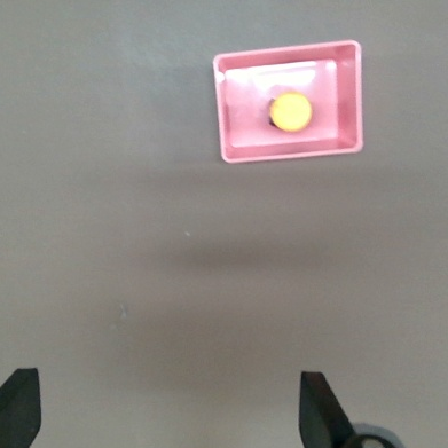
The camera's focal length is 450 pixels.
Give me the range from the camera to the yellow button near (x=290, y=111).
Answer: 44 cm
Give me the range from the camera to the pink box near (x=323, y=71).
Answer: 50 cm
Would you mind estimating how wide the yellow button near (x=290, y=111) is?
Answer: 4 cm
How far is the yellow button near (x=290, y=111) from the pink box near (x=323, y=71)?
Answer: 10 cm
